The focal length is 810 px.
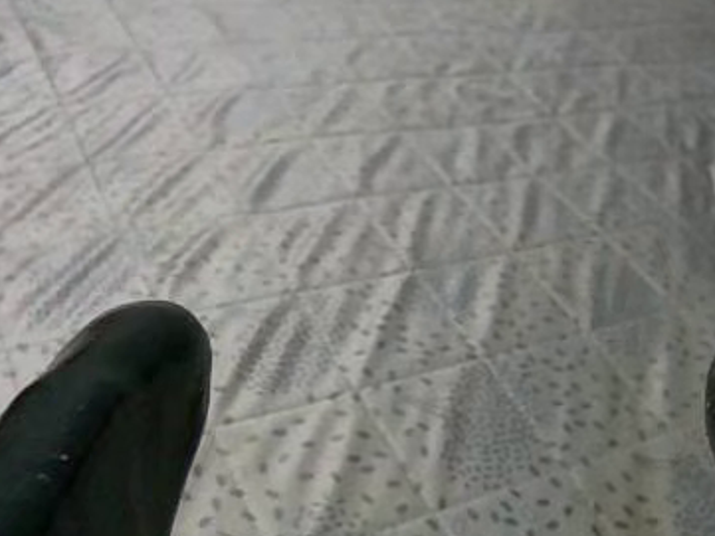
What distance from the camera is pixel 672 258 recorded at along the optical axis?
0.682 metres

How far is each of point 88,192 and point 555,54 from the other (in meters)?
0.578

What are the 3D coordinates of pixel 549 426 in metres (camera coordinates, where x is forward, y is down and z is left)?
(0.519, 0.104, -0.126)

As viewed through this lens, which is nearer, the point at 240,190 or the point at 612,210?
the point at 240,190

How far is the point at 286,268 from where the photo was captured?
1.967 feet

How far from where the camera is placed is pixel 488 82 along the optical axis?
87.5cm

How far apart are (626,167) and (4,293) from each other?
565mm

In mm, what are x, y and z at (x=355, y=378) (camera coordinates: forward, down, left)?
(526, 73, 1)

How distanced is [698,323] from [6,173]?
55.1cm

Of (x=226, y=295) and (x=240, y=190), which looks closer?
(x=226, y=295)

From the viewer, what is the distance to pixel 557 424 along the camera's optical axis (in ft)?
1.711

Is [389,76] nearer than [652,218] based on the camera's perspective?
No

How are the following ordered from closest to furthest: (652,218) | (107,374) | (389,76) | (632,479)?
1. (107,374)
2. (632,479)
3. (652,218)
4. (389,76)

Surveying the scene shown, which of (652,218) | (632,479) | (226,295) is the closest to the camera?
(632,479)

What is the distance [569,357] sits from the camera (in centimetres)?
57.1

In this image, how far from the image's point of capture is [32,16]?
83.9 cm

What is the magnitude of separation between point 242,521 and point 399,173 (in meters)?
0.369

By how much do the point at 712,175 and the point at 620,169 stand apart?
103 millimetres

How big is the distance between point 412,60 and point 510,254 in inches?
12.61

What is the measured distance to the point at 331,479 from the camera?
1.524 ft

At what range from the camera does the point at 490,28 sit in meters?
0.979

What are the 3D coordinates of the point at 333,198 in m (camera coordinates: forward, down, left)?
(0.673, -0.057, 0.019)

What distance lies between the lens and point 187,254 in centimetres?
59.6
